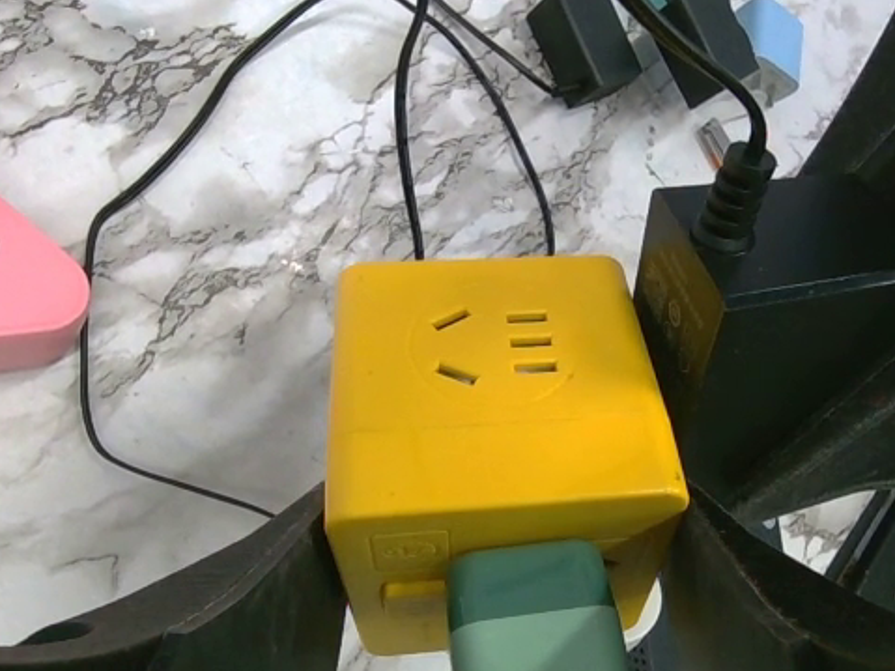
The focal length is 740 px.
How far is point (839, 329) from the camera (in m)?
0.126
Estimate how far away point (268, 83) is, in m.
0.276
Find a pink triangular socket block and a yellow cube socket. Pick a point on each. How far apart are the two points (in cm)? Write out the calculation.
Pink triangular socket block: at (10, 288), depth ≈ 19.5 cm
Yellow cube socket: at (496, 412), depth ≈ 12.4 cm
Offset across the image ≈ 14.0 cm
Depth offset = 19.5 - 12.4 = 7.1 cm
Distance = √(offset across the image² + depth offset²) = √(14.0² + 7.1²) = 15.7 cm
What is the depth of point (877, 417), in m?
0.137
